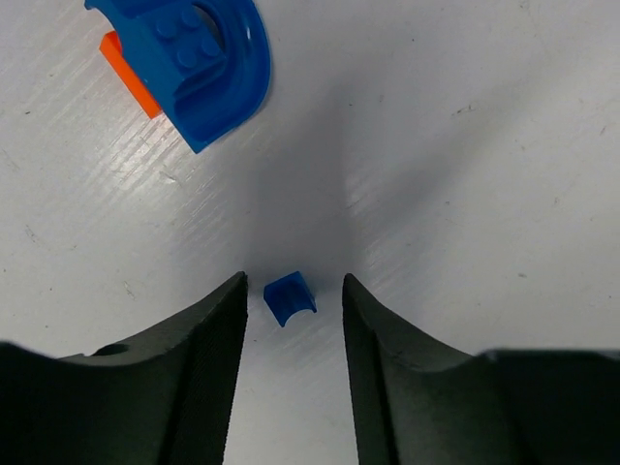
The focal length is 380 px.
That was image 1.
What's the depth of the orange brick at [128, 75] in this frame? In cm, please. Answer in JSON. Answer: {"result_cm": 11.0}
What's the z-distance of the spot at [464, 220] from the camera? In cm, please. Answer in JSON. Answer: {"result_cm": 15.0}
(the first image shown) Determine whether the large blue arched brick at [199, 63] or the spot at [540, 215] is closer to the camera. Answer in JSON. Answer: {"result": "large blue arched brick at [199, 63]"}
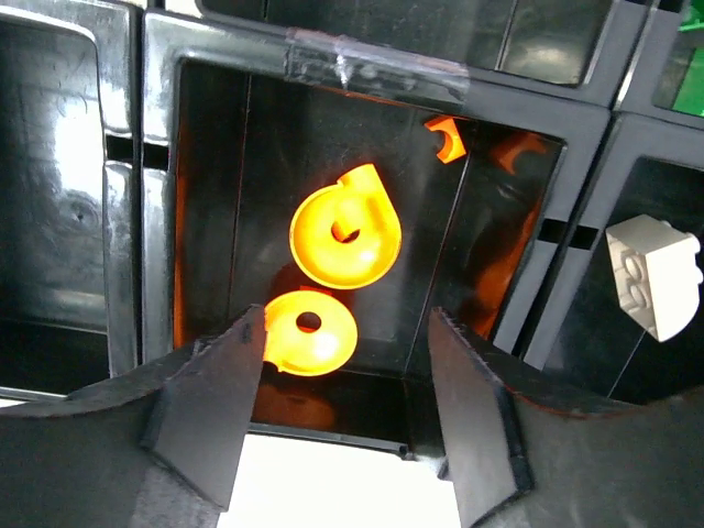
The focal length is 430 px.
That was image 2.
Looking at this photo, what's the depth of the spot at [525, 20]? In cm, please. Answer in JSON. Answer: {"result_cm": 17.4}
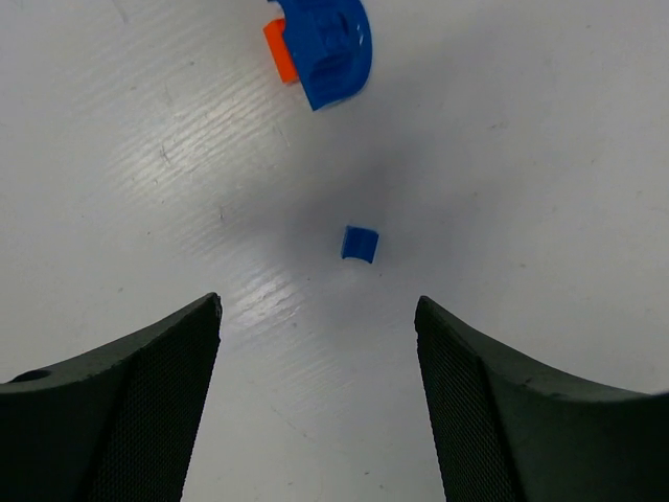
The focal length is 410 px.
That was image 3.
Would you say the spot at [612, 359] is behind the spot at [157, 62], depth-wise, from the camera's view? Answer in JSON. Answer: {"result": true}
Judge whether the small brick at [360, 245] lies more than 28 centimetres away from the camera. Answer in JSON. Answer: {"result": false}
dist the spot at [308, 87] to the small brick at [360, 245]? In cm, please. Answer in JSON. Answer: {"result_cm": 7.9}
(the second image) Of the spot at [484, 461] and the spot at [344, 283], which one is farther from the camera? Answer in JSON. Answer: {"result": "spot at [344, 283]"}
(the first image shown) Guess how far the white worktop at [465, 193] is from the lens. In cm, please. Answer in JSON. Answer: {"result_cm": 14.5}
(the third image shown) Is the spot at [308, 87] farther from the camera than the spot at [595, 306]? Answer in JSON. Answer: {"result": false}
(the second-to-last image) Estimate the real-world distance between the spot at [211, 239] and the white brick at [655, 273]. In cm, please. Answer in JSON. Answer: {"result_cm": 18.5}
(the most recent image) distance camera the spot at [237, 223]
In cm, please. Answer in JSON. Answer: {"result_cm": 20.5}
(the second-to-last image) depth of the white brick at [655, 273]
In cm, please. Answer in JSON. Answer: {"result_cm": 18.0}
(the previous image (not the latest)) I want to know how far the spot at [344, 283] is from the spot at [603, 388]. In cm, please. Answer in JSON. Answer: {"result_cm": 17.1}
